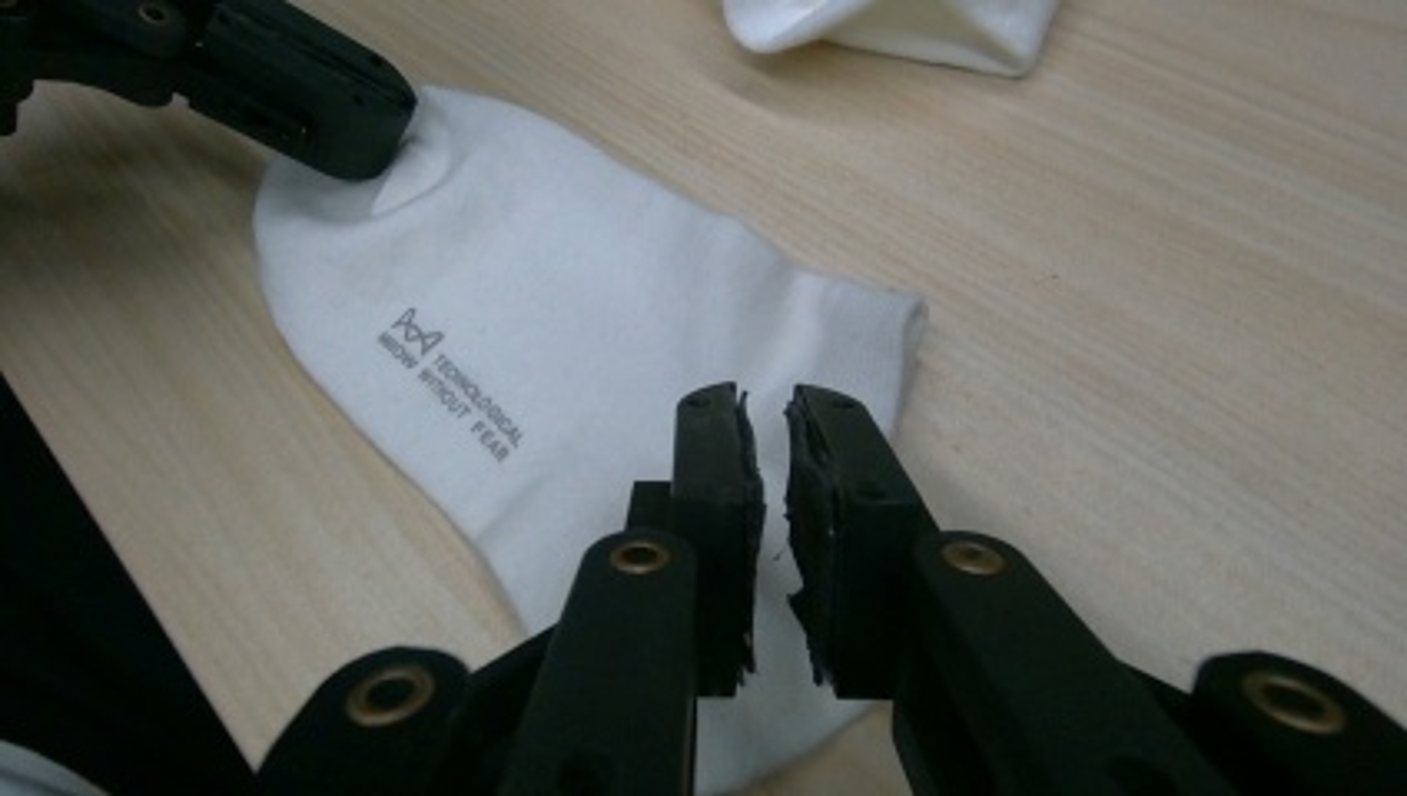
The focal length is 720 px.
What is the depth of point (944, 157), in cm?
15.5
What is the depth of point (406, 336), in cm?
15.6
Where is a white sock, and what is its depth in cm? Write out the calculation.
Location: (516, 296)
Opposite edges: (472, 540), (754, 235)
Span in the image = √((754 - 472)² + (540 - 235)²) = 415 px
Actual span ≈ 8.4 cm
Distance = focal length · actual span / span in the image = 720 · 8.4 / 415 = 14.6 cm
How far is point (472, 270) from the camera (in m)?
0.161
